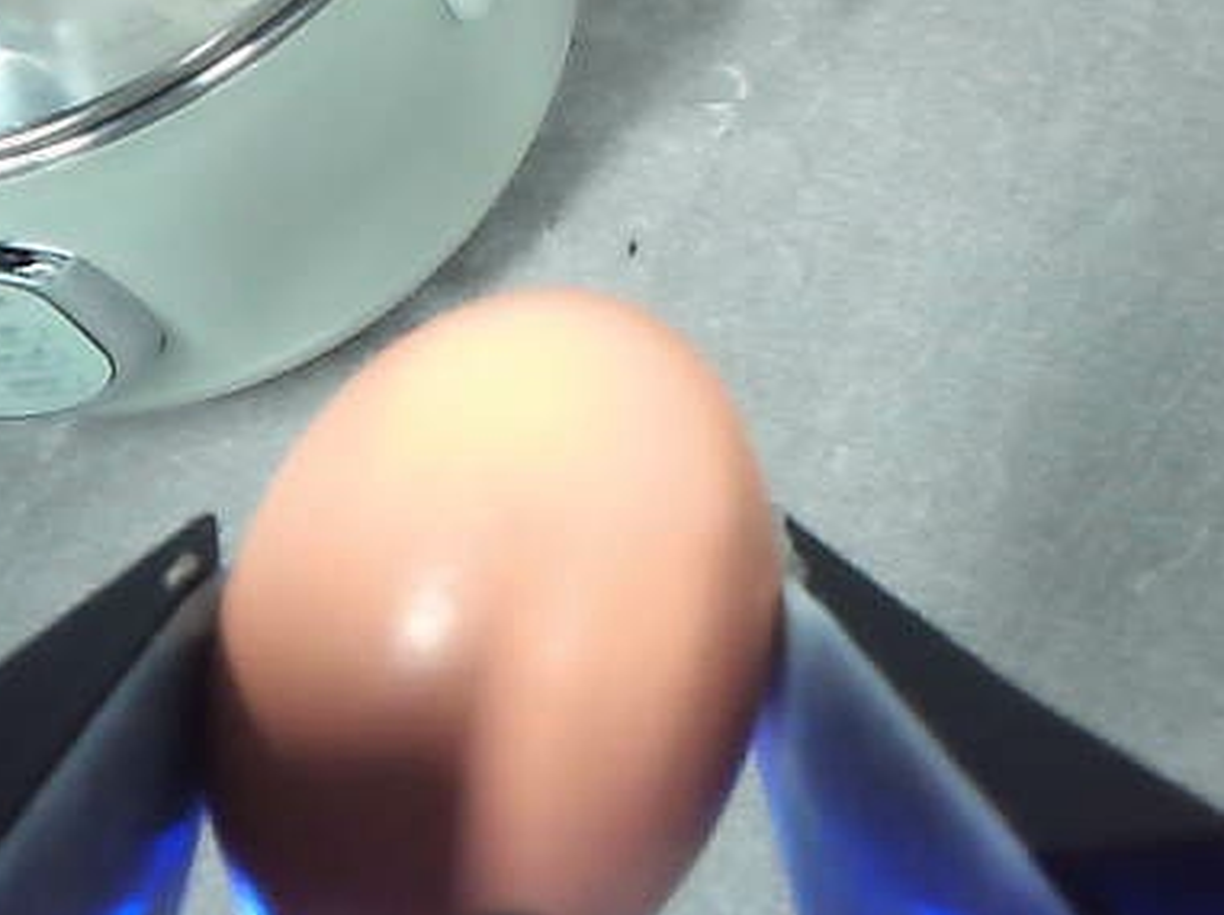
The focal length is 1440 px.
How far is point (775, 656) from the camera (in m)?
0.116
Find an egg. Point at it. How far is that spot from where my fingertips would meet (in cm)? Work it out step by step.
Where the fingertips would meet: at (487, 550), depth ≈ 13.4 cm
Egg: at (496, 653), depth ≈ 10.2 cm
Forward = object depth − fingertip depth = 10.2 − 13.4 = -3.2 cm
Right of the fingertips ≈ 0.1 cm
Down from the fingertips ≈ 0.1 cm
Distance = √(forward² + right² + down²) = √((-3.2)² + 0.1² + 0.1²) = 3.2 cm
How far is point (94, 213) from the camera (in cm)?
28.0
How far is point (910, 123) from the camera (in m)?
0.393
